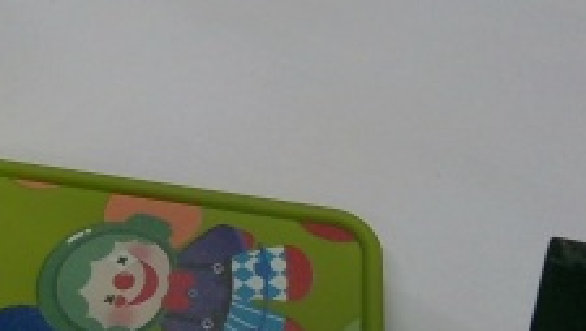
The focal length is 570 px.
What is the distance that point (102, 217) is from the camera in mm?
167

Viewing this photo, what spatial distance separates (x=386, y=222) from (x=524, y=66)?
114 mm

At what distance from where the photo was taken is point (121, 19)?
0.255m

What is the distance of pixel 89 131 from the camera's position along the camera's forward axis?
0.205 m

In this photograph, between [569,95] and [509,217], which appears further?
[569,95]

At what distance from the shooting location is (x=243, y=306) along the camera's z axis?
0.154 metres

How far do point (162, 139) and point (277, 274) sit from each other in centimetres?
7.5

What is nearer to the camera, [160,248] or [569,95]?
[160,248]

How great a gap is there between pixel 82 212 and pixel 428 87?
15.1cm

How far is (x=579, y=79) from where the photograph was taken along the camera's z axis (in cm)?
26.3

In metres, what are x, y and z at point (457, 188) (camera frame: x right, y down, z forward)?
(0.056, 0.009, 0.210)

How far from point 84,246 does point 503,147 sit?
15.7 centimetres

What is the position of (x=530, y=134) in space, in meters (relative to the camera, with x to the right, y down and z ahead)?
(0.089, -0.011, 0.235)

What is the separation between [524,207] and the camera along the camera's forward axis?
0.208 meters

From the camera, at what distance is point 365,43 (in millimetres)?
263

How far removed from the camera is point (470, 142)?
0.228 meters

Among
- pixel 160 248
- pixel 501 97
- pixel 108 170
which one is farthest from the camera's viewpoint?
pixel 501 97

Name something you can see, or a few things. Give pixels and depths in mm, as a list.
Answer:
- green phone case (167, 314): 149 mm
